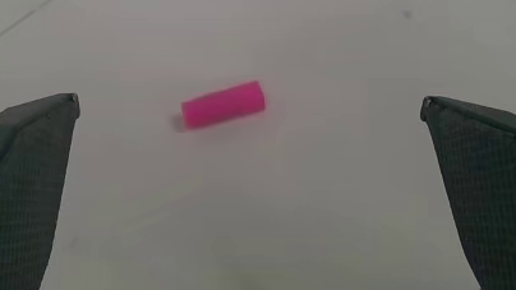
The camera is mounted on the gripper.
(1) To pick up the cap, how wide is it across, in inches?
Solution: 0.5 inches
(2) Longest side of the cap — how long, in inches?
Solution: 1.2 inches
